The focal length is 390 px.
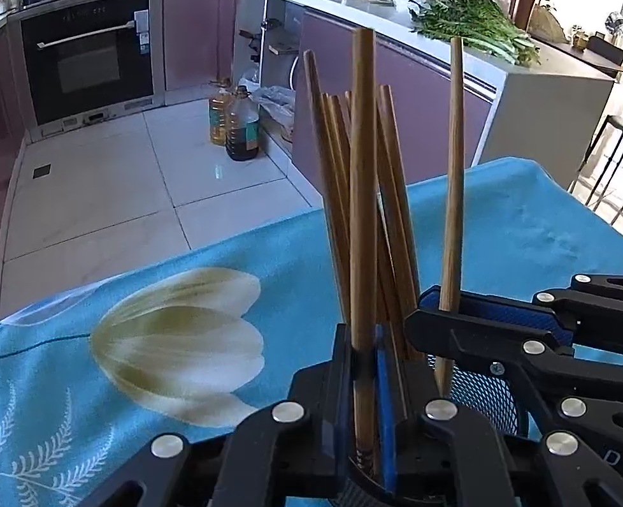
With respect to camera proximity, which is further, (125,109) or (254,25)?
(125,109)

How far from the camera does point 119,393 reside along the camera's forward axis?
0.23m

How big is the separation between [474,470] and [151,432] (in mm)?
221

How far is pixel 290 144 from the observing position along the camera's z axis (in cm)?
158.9

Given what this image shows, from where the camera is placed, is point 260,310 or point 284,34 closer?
point 260,310

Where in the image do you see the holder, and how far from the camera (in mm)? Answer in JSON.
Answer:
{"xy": [485, 394], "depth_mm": 159}

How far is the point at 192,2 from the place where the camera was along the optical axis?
1.78m

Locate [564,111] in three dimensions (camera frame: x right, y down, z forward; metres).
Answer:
(0.602, -0.343, 0.758)

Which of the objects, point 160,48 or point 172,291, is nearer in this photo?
point 172,291

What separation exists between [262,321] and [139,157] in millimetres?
1750

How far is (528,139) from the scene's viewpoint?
29.52 inches

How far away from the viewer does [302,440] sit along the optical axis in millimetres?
78

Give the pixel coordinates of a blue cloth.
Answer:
[39,397]

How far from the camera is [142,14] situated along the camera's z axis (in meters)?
1.69

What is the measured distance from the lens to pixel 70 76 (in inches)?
67.67

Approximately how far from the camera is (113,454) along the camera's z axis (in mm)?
203

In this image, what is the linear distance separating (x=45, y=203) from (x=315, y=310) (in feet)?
5.60

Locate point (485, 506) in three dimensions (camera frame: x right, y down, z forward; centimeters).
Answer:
(2.7, 4.3, 5.0)

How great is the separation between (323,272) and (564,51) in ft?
6.78
